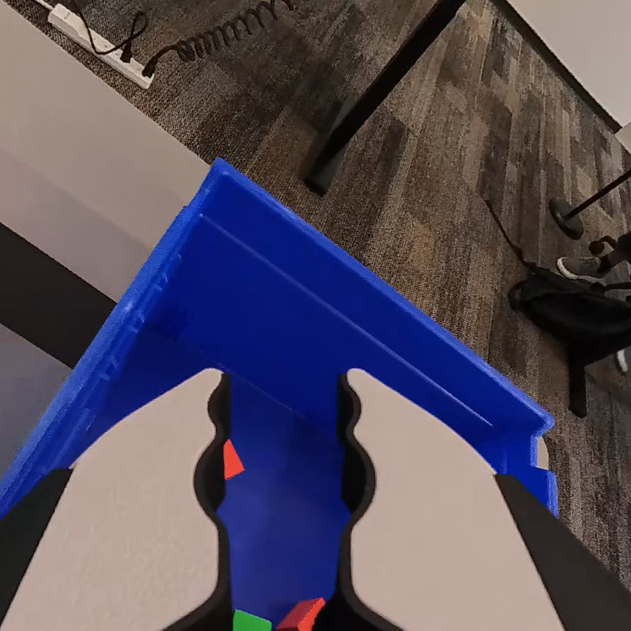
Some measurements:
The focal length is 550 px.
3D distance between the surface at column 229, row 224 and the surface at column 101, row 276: 9.1 cm.
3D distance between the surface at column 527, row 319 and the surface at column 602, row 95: 271.7 cm.
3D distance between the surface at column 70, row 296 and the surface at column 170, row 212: 9.5 cm.
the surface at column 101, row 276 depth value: 29.4 cm.
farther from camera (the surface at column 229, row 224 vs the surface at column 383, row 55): The surface at column 383, row 55.
